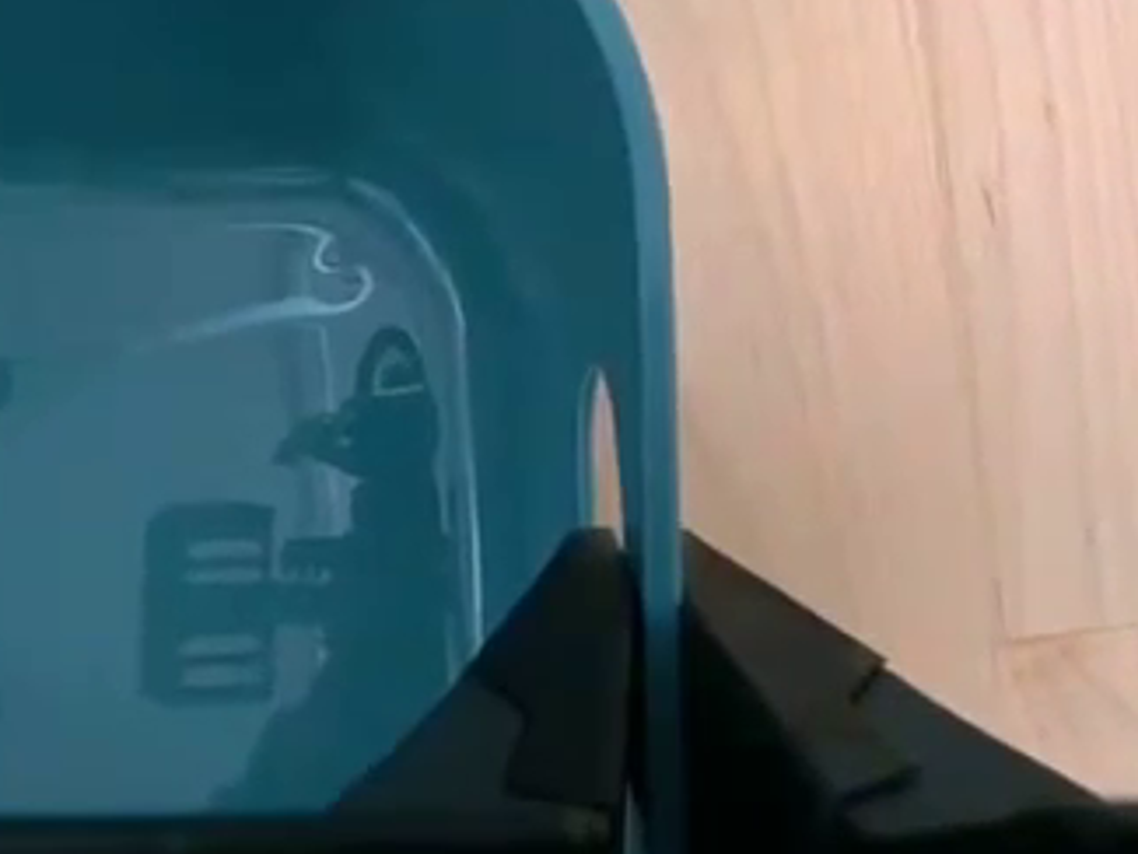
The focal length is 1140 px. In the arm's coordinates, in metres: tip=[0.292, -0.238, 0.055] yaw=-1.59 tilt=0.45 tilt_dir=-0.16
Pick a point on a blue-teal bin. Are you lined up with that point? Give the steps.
Blue-teal bin: at (29, 250)
Going straight down, the gripper lands at: (560, 535)
Offset right in the picture ≈ -0.075 m
Offset up in the picture ≈ 0.040 m
Picture right, in the arm's axes = (cos(yaw), sin(yaw)) = (cos(-1.59), sin(-1.59)) = (-0.019, -1.000)
Picture up, in the arm's axes = (-sin(yaw), cos(yaw)) = (1.000, -0.019)
Move = offset right × picture right + offset up × picture up = -0.075 × (-0.019, -1.000) + 0.040 × (1.000, -0.019) = (0.041, 0.074) m
Target = tip + move = (0.292, -0.238) + (0.041, 0.074) = (0.333, -0.164) m
Length of the move = √(0.041² + 0.074²) = 0.085 m
Lined up (within 0.02 m)? 0.085 ≥ 0.02, so no
